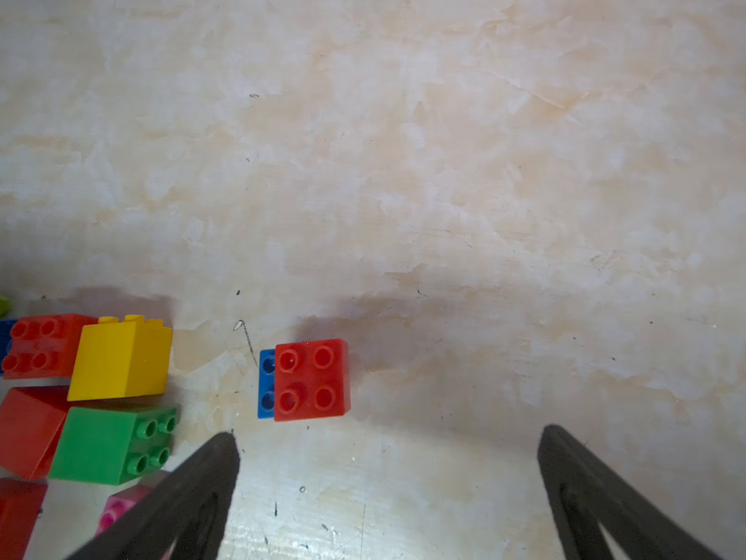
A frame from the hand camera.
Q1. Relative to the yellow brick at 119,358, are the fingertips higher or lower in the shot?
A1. Lower.

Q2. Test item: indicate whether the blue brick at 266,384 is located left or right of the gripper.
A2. Left.

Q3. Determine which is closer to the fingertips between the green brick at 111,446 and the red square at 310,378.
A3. The red square.

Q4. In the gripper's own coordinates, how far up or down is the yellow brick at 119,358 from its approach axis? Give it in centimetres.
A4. Down: 3.2 centimetres.

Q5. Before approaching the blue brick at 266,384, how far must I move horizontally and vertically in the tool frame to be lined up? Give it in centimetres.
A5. Left: 6.4 centimetres and down: 3.4 centimetres.

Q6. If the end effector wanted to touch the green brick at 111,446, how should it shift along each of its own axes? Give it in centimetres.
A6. Left: 14.5 centimetres, down: 6.2 centimetres and forward: 4.3 centimetres.

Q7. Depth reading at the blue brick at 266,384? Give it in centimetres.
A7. ~16.2 centimetres.

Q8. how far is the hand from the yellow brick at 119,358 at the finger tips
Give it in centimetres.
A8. ~17.2 centimetres.

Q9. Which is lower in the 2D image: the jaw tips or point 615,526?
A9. Point 615,526.

